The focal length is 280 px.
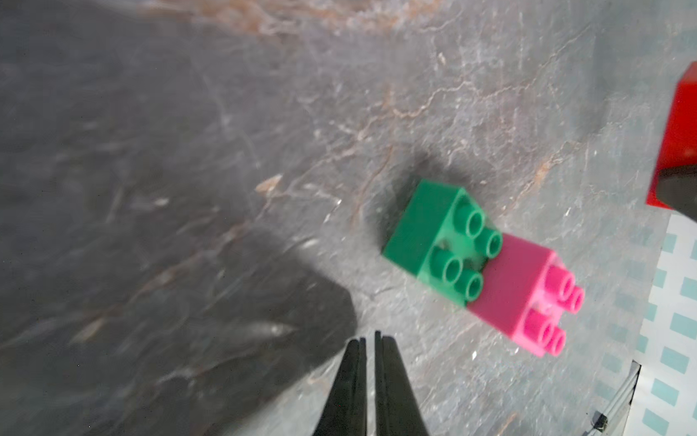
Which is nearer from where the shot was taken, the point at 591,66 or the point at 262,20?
the point at 262,20

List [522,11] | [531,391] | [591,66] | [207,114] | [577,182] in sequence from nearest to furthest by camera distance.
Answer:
[207,114] < [522,11] < [591,66] < [577,182] < [531,391]

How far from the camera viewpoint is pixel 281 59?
69mm

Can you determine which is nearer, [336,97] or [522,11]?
[336,97]

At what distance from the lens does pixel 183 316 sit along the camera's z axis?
0.073m

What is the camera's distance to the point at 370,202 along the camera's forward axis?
94 mm

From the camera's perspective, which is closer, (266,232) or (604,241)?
(266,232)

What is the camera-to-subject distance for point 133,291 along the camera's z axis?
2.61 inches

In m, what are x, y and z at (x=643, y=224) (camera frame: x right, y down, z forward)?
(0.332, 0.007, 0.293)

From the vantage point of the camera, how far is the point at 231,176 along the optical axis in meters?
0.070

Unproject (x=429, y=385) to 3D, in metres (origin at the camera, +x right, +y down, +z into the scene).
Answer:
(0.039, 0.075, 0.137)

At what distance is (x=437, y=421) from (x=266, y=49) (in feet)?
0.566

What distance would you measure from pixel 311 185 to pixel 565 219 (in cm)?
18.5

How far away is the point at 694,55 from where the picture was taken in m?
0.272

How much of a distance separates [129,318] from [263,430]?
0.176 ft

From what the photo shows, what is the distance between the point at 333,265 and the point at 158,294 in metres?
0.046

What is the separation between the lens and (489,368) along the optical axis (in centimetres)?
16.7

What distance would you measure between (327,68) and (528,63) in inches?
4.11

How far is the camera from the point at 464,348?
0.480 ft

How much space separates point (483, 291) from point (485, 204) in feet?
0.147

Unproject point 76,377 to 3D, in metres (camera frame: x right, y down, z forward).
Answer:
(-0.057, 0.031, 0.065)

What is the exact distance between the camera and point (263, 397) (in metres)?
0.091

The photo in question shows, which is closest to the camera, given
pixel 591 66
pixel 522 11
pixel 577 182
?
pixel 522 11
